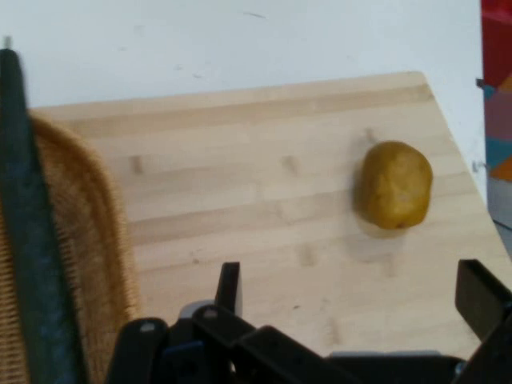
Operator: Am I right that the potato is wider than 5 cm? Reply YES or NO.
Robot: YES
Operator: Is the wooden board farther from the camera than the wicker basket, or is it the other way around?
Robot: wooden board
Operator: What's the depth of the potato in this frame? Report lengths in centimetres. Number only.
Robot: 44.0
